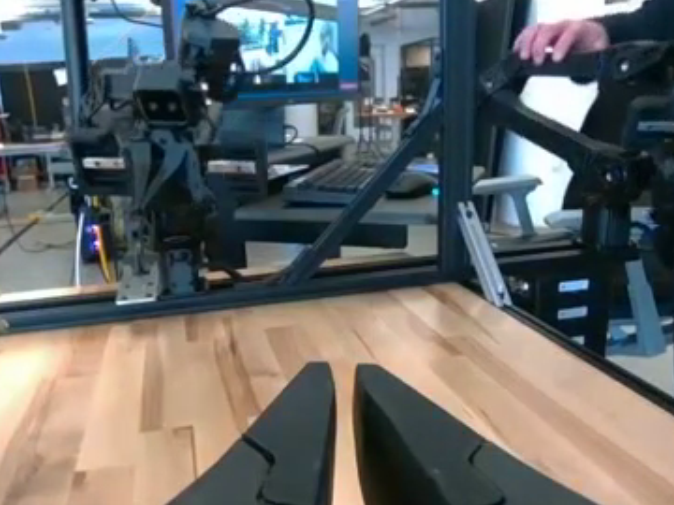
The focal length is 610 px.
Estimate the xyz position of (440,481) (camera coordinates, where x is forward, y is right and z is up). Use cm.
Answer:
(6.5, 1.1, -2.5)

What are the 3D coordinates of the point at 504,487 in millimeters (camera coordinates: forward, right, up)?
(63, 17, -24)

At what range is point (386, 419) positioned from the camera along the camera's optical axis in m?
0.082

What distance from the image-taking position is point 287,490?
60 mm

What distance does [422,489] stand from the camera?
0.224ft

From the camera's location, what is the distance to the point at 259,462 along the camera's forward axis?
0.067 m

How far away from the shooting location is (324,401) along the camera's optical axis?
0.087m

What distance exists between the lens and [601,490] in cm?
35.7

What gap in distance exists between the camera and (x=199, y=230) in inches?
25.63

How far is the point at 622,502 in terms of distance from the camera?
1.139ft

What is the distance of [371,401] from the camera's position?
89 millimetres
